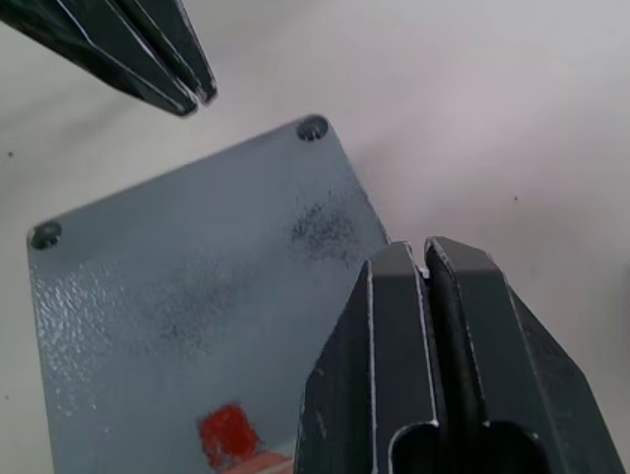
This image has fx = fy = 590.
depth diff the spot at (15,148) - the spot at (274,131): 10.5 cm.
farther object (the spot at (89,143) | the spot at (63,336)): The spot at (89,143).
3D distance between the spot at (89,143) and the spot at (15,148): 3.3 cm.
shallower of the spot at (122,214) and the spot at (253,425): The spot at (253,425).
